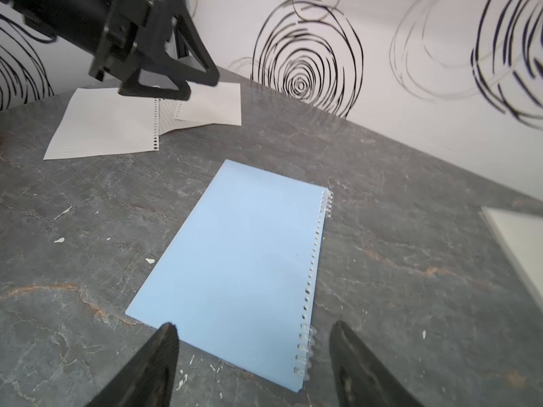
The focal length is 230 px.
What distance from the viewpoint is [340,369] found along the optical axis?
87 millimetres

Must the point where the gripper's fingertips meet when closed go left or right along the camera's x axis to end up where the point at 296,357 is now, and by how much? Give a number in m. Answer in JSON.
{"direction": "right", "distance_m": 0.031}

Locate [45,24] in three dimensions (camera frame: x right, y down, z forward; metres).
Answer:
(-0.177, -0.131, 0.163)

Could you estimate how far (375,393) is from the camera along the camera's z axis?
64mm

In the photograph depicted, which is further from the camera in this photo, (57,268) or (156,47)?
(57,268)

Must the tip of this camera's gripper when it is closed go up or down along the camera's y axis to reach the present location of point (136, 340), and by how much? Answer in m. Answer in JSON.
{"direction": "down", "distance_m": 0.074}

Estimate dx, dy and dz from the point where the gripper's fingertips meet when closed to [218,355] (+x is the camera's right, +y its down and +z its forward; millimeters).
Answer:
(-45, 87, 122)

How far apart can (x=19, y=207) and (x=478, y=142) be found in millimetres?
803

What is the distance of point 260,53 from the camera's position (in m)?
0.646

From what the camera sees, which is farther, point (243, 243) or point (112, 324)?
point (243, 243)

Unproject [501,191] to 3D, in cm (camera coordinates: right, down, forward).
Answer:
(43.1, -2.1, 46.6)

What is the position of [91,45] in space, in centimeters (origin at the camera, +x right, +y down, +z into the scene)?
(-15.2, -12.4, 17.8)

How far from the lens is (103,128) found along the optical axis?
0.414 meters

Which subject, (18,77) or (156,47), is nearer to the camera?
(156,47)

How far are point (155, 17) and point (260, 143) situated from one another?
29.5cm

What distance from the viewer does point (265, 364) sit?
220 mm

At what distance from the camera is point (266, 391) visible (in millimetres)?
207

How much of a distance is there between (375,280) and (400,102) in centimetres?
41.4

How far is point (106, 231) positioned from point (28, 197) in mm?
134

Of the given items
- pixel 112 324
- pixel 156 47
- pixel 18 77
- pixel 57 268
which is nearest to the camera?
pixel 156 47

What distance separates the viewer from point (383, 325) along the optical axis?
0.264 metres

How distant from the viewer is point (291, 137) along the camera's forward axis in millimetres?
486

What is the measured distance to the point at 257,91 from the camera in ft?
2.014

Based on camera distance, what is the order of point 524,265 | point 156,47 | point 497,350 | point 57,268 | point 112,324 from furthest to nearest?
point 524,265
point 497,350
point 57,268
point 112,324
point 156,47

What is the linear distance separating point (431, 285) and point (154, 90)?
1.334 ft

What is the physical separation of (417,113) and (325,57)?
243 mm

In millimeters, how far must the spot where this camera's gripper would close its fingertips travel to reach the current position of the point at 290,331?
167
